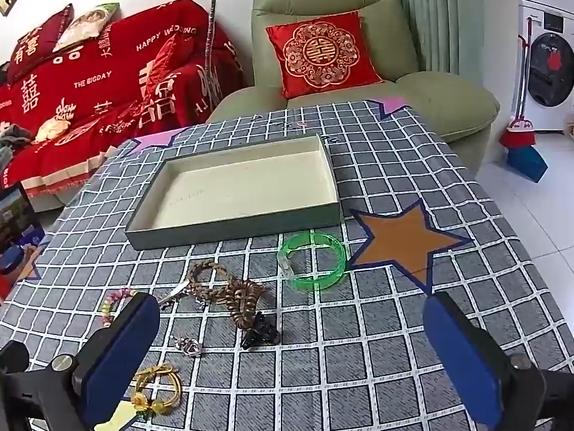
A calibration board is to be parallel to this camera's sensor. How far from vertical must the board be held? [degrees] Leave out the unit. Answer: 38
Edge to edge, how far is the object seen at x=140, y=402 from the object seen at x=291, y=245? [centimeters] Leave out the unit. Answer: 15.1
